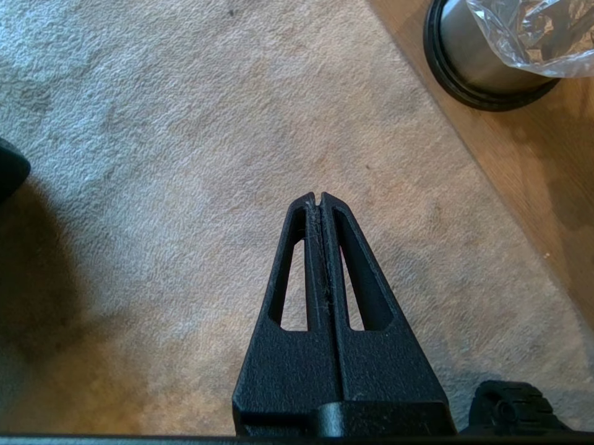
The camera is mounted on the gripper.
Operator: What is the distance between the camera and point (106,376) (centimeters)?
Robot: About 62.0 centimeters from the camera.
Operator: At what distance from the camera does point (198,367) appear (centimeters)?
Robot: Estimated at 62.6 centimeters.
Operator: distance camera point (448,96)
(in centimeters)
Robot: It's about 64.5 centimeters away.
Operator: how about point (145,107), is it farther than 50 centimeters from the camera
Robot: yes
